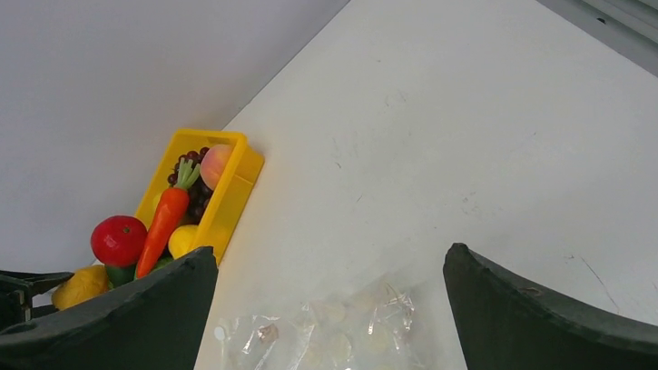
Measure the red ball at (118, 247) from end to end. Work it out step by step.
Real size ≈ 7.4 cm
Endpoints: (118, 215), (118, 266)
Apparent size = 266 - 215 = 51 px
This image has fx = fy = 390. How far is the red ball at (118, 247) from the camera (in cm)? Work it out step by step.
Distance from the camera = focal length × real size / apparent size = 390 × 7.4 / 51 = 56.6 cm
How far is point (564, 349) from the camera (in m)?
0.07
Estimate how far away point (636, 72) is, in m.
0.34
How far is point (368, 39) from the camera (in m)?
0.60
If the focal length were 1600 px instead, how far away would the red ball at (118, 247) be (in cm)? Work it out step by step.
Distance from the camera = focal length × real size / apparent size = 1600 × 7.4 / 51 = 232.2 cm
